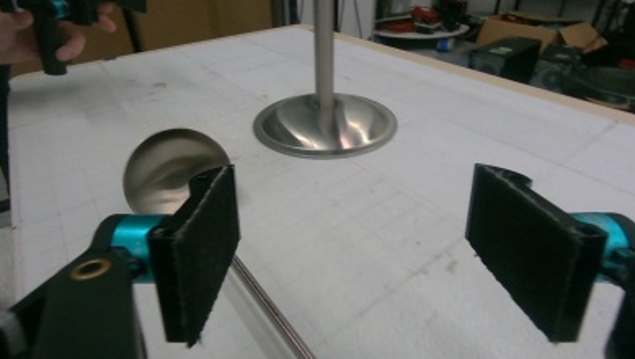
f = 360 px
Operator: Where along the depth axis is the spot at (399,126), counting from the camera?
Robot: ~36.1 cm
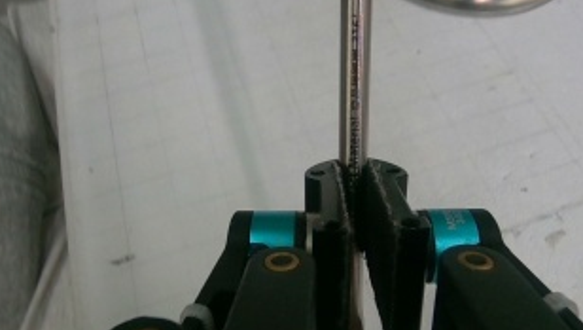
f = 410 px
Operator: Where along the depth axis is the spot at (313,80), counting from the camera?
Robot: ~22.7 cm
